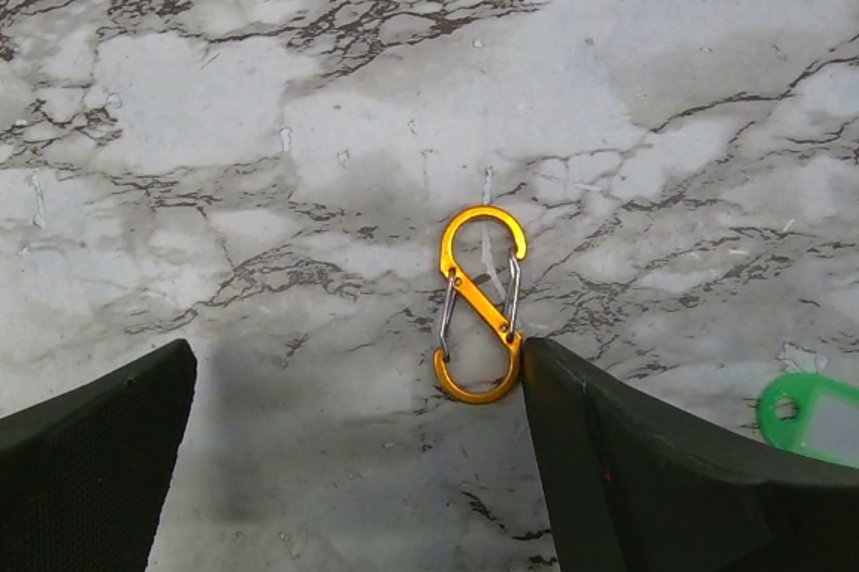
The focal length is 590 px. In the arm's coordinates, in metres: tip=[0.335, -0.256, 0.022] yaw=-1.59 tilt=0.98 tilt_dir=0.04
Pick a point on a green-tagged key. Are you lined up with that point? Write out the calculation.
Green-tagged key: pixel (807, 412)
Going straight down, the gripper lands at: (361, 352)
Gap right in the picture: about 0.113 m
Gap up in the picture: about -0.016 m
Picture right, in the arm's axes = (cos(yaw), sin(yaw)) = (cos(-1.59), sin(-1.59)) = (-0.019, -1.000)
Picture up, in the arm's axes = (-sin(yaw), cos(yaw)) = (1.000, -0.019)
Move = gap right * picture right + gap up * picture up = 0.113 * (-0.019, -1.000) + (-0.016) * (1.000, -0.019) = (-0.018, -0.113) m
Target = tip + move = (0.335, -0.256) + (-0.018, -0.113) = (0.317, -0.369) m
Distance to move = sqrt((-0.018)^2 + (-0.113)^2) = 0.114 m
Lined up (within 0.02 m)? 0.114 >= 0.02, so no
